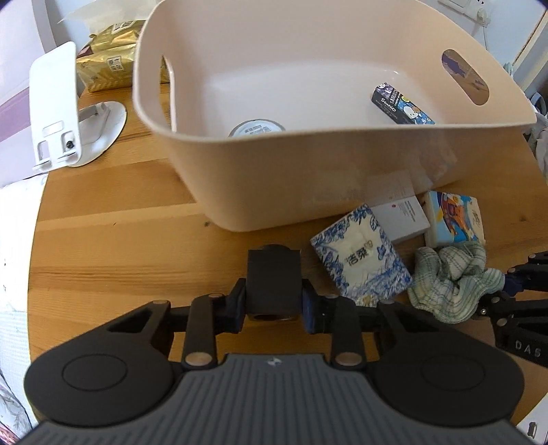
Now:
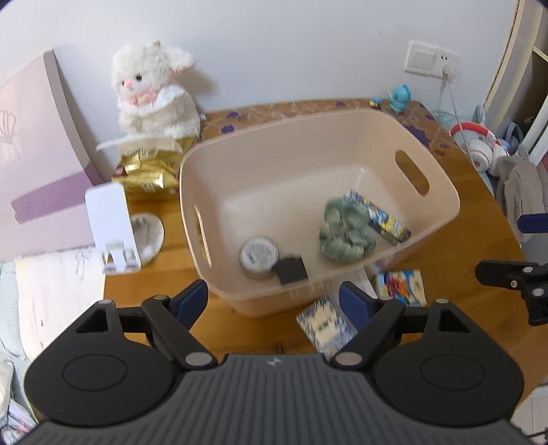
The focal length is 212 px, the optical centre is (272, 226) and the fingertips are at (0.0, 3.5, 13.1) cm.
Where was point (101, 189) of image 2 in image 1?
[48, 55]
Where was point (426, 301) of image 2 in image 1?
[484, 239]
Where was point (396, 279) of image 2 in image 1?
[452, 203]
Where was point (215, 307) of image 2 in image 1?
[179, 214]
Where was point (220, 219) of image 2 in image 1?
[204, 96]
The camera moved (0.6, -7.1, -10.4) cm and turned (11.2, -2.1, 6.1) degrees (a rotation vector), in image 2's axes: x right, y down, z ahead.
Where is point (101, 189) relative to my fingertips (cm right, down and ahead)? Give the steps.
Match in image 1: (48, 55)
Lens distortion: too large to triangulate
Estimated depth ~ 20.5 cm
Right of the camera ~ -22.1 cm
Down from the camera ~ -4.8 cm
From the fingertips = (right, down, depth) - fingertips = (-22.1, -4.8, 20.5) - (0.0, 3.5, 13.1) = (-22.1, -8.3, 7.4) cm
Would the fingertips close on that exact spot? no
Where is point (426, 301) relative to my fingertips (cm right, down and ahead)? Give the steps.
Match in image 1: (484, 239)
Lens distortion: too large to triangulate
Estimated depth ~ 21.5 cm
Right of the camera ~ 20.6 cm
Down from the camera ~ 10.0 cm
From the fingertips = (right, down, depth) - fingertips = (20.6, 10.0, 21.5) - (0.0, 3.5, 13.1) = (20.6, 6.5, 8.4) cm
Would the fingertips close on that exact spot? no
